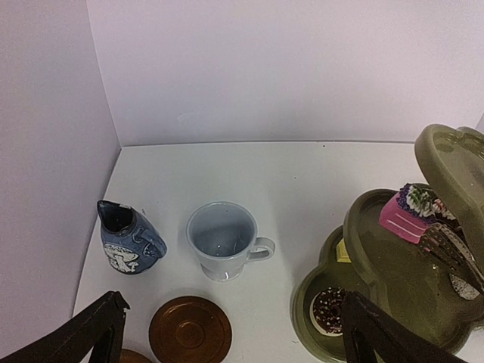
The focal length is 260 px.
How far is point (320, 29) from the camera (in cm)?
43.0
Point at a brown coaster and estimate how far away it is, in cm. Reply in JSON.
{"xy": [189, 330], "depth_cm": 29.4}
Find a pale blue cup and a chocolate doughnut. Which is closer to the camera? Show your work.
Pale blue cup: at (223, 238), depth: about 36.1 cm
Chocolate doughnut: at (330, 310), depth: about 29.0 cm
Compare the depths: 29.0 < 36.1
Closer: chocolate doughnut
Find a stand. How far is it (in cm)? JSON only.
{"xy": [393, 287], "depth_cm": 20.5}
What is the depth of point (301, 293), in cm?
32.9
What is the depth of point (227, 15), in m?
0.408
